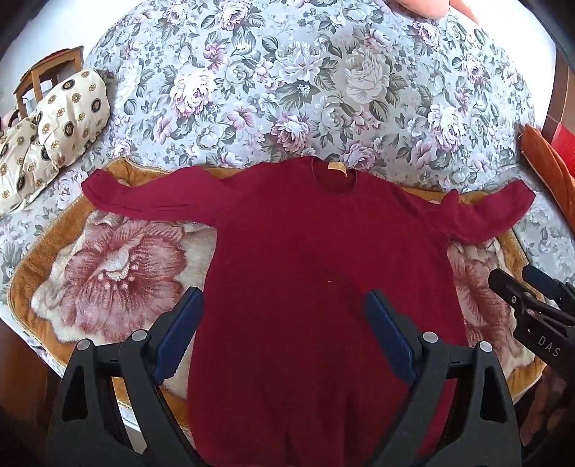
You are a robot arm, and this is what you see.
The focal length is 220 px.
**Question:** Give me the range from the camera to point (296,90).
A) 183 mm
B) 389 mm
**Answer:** B)

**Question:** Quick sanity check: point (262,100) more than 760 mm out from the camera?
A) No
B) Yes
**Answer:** A)

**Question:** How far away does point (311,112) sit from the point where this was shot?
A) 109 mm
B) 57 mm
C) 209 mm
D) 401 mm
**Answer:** D)

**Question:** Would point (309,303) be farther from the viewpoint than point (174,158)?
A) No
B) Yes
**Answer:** A)

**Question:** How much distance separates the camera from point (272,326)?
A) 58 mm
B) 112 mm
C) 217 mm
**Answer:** C)

